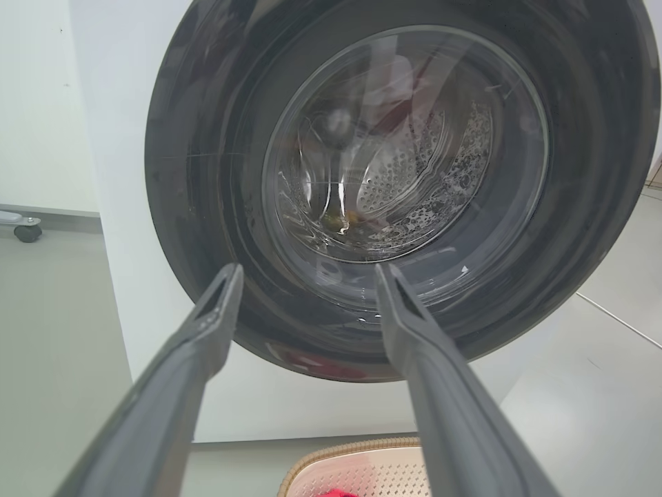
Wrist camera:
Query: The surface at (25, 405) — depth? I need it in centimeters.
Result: Around 47.9 centimeters
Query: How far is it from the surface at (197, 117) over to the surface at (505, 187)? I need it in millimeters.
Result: Around 312 millimeters
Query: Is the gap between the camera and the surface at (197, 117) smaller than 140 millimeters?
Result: No
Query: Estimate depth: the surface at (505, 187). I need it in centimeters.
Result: Around 37.2 centimeters
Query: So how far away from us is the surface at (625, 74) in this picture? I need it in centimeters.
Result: Around 28.6 centimeters
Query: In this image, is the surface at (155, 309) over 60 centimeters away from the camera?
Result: No
